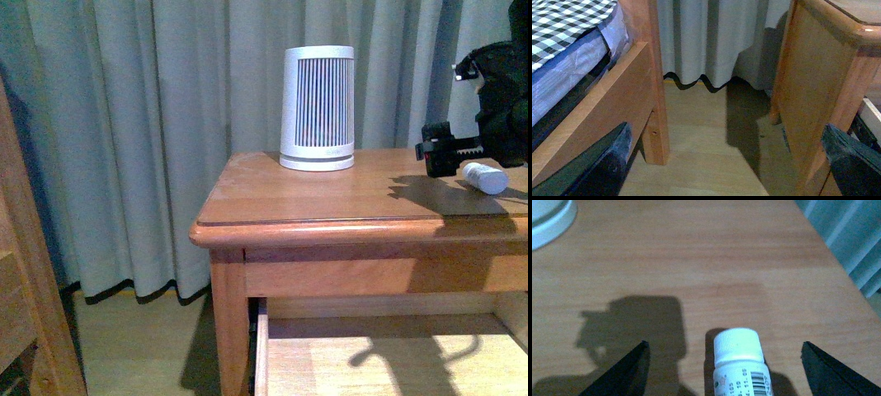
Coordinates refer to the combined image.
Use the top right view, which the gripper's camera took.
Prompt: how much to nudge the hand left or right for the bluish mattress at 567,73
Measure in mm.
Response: From here, 176 millimetres to the left.

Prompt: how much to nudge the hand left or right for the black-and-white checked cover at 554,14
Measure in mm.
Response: From here, 217 millimetres to the left.

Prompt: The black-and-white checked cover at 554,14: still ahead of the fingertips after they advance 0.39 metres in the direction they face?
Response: Nope

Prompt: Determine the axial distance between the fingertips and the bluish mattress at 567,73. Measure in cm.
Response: Something like 18.1 centimetres.

